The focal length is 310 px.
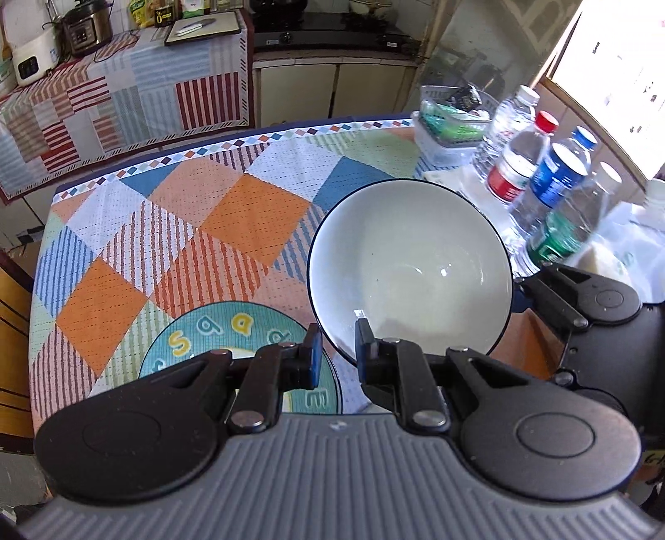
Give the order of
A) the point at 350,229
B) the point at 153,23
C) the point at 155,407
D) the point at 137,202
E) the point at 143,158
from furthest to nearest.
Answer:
the point at 153,23, the point at 143,158, the point at 137,202, the point at 350,229, the point at 155,407

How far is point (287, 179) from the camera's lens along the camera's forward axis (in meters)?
0.474

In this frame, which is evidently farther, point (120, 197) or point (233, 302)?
point (120, 197)

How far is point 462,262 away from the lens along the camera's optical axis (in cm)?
18.5

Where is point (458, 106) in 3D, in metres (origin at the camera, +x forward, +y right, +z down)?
(0.509, 0.233, -0.285)

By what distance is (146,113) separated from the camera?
971 millimetres

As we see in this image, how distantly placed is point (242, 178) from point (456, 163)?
1.214 feet

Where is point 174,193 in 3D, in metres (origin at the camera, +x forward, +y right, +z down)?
(0.435, -0.255, -0.099)

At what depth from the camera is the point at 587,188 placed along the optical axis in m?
0.267

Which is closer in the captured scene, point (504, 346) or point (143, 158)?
point (504, 346)

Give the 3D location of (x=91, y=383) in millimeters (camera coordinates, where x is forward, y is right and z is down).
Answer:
(270, -303, 158)

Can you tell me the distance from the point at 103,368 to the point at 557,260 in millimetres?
592

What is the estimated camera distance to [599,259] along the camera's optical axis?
268mm

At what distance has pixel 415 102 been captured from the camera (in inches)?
49.23

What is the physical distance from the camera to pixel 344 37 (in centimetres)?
106.6

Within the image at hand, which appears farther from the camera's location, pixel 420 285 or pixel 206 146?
pixel 206 146

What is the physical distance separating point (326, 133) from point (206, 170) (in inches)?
8.97

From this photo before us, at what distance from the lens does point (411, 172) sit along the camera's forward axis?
1.693 ft

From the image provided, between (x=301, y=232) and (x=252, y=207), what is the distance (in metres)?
0.085

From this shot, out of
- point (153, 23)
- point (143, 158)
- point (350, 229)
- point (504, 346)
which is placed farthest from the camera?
point (153, 23)

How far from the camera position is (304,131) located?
54.4 centimetres

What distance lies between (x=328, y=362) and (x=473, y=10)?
1.072 m

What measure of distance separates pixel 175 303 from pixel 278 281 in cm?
13.5
